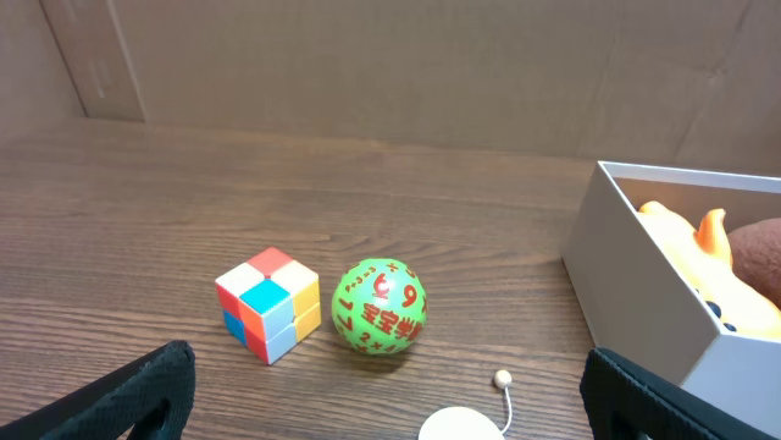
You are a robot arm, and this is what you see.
(1) If I drag the yellow toy at pixel (696, 249) straight away from the multicoloured cube at pixel (270, 287), which way does it move in the image, left or right?
Solution: Right
(2) Would a person facing the camera see the multicoloured cube at pixel (270, 287) to the left of the yellow toy at pixel (696, 249)?
Solution: No
(3) With the picture turned half a revolution, where would the brown plush toy at pixel (754, 238) lie relative to the gripper, left or right?
Solution: Left
